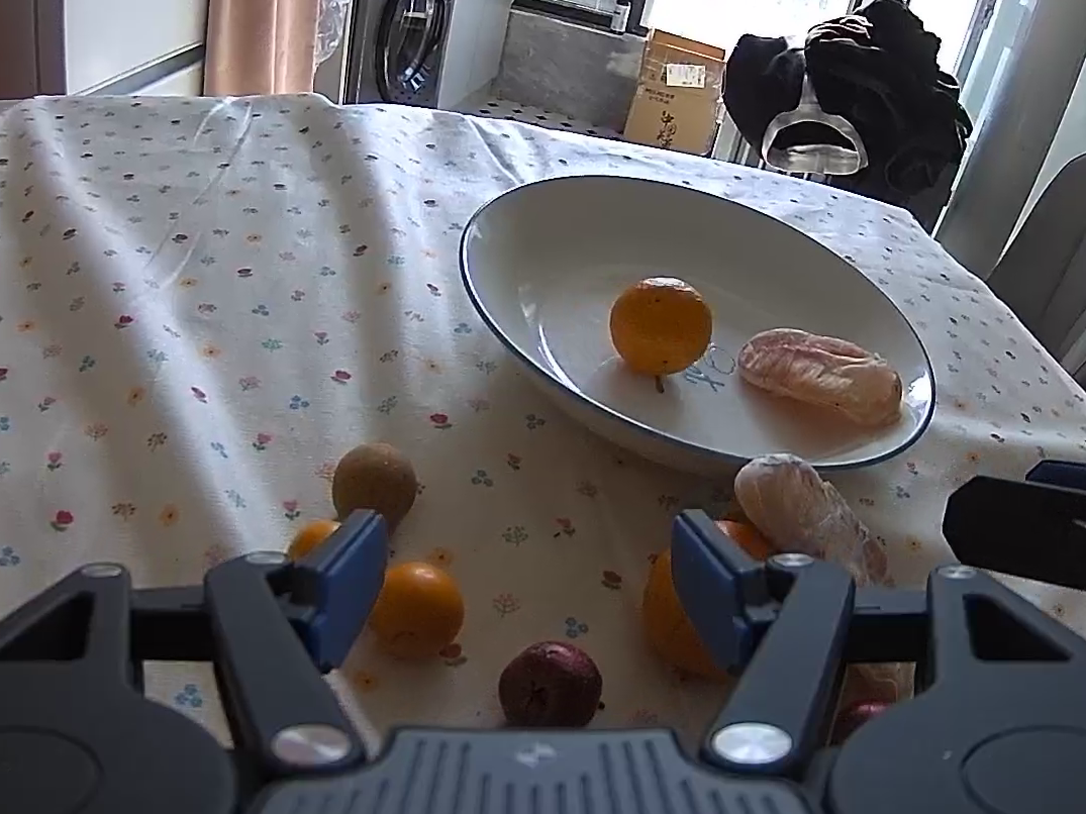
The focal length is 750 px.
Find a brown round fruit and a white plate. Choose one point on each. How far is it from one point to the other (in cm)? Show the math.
Brown round fruit: pixel (373, 481), depth ≈ 21.1 cm
White plate: pixel (540, 218), depth ≈ 34.2 cm
Offset across the image ≈ 10.9 cm
Depth offset = 34.2 - 21.1 = 13.1 cm
Distance = √(offset across the image² + depth offset²) = √(10.9² + 13.1²) = 17.0 cm
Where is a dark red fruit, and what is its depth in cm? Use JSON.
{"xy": [549, 683], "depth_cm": 17.0}
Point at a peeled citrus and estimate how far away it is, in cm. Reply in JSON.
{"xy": [821, 377], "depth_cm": 28.6}
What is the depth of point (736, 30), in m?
2.599
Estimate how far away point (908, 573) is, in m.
0.243
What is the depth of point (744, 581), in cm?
9.9
